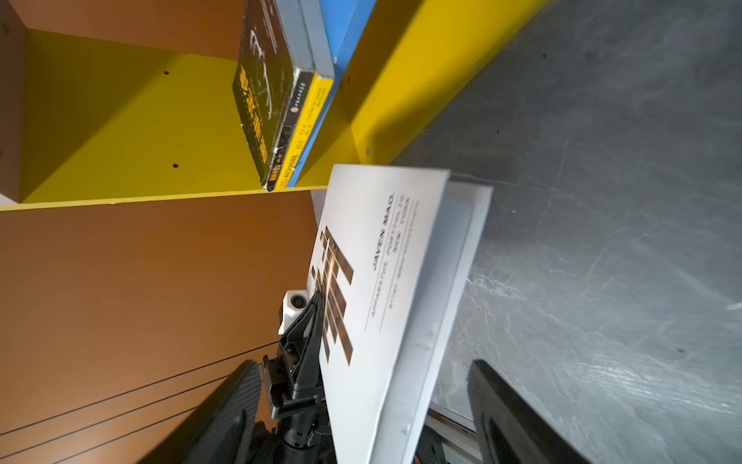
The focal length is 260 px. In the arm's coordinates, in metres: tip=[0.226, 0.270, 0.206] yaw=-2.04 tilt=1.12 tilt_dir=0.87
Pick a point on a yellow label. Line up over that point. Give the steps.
Yellow label: at (320, 86)
Where the gripper would land: (606, 268)
Offset right in the picture ≈ -0.129 m
Offset up in the picture ≈ 0.116 m
Picture right, in the arm's axes = (cos(yaw), sin(yaw)) = (cos(-2.04), sin(-2.04)) = (-0.452, -0.892)
Picture up, in the arm's axes = (-sin(yaw), cos(yaw)) = (0.892, -0.452)
Move = offset right × picture right + offset up × picture up = -0.129 × (-0.452, -0.892) + 0.116 × (0.892, -0.452) = (0.162, 0.063) m
Target = tip + move = (0.226, 0.270) + (0.162, 0.063) = (0.388, 0.333) m
Length of the move = √(0.162² + 0.063²) = 0.174 m
Lined up before moving (within 0.02 m)? 0.174 ≥ 0.02, so no
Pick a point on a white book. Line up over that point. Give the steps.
White book: at (403, 221)
Where the gripper would land: (606, 268)
Offset right in the picture ≈ -0.031 m
Offset up in the picture ≈ 0.041 m
Picture right, in the arm's axes = (cos(yaw), sin(yaw)) = (cos(-2.04), sin(-2.04)) = (-0.452, -0.892)
Picture up, in the arm's axes = (-sin(yaw), cos(yaw)) = (0.892, -0.452)
Move = offset right × picture right + offset up × picture up = -0.031 × (-0.452, -0.892) + 0.041 × (0.892, -0.452) = (0.051, 0.009) m
Target = tip + move = (0.226, 0.270) + (0.051, 0.009) = (0.277, 0.279) m
Length of the move = √(0.051² + 0.009²) = 0.052 m
Lined up before moving (within 0.02 m)? 0.052 ≥ 0.02, so no
